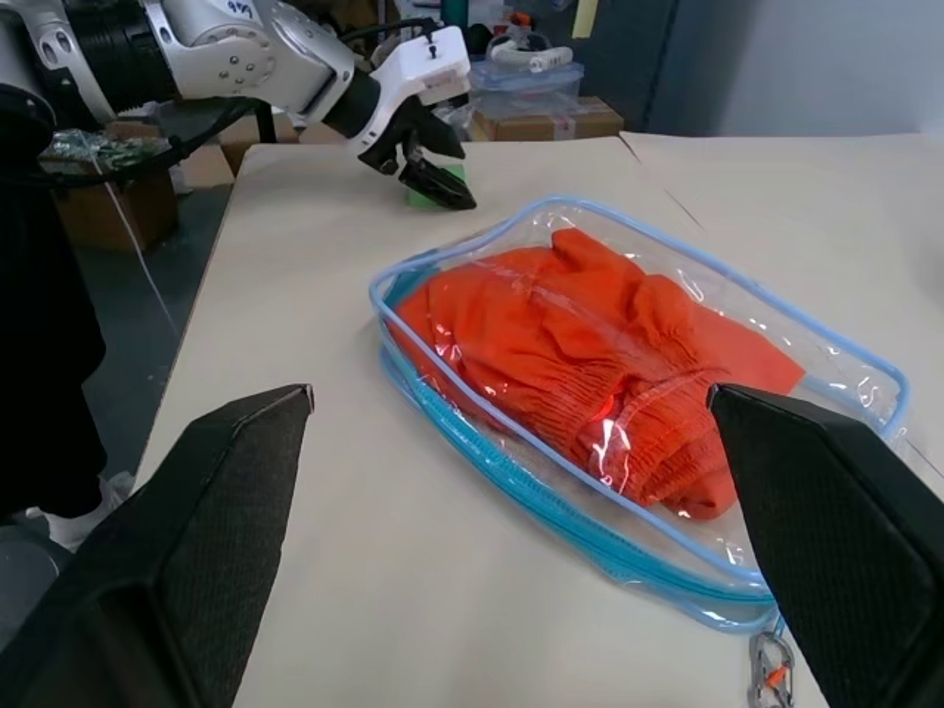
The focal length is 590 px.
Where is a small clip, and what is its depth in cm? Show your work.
Location: (772, 655)
Edge pixels: (752, 669), (792, 669)
Span in pixels = 792 - 752 = 40 px
Actual span ~ 1.5 cm
Depth = focal length * actual span / span in pixels = 590 * 1.5 / 40 = 22.1 cm
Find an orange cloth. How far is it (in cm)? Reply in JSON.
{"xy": [595, 353], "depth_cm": 28.7}
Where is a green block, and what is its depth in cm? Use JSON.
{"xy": [415, 199], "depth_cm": 48.6}
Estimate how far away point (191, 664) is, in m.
0.059
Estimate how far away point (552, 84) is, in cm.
100.7
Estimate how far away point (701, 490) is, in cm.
24.4
